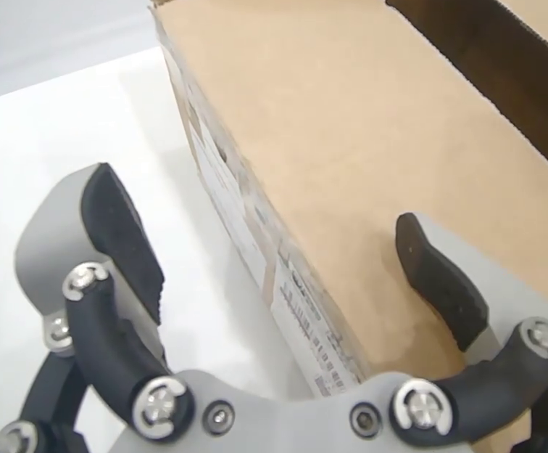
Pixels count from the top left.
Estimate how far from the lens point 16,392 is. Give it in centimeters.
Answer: 23.1cm
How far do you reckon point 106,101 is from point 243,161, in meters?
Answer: 0.261m
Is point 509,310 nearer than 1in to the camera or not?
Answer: No
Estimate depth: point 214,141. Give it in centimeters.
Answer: 14.8cm
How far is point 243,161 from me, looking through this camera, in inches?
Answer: 4.7in
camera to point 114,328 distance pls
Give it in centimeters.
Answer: 7.6cm
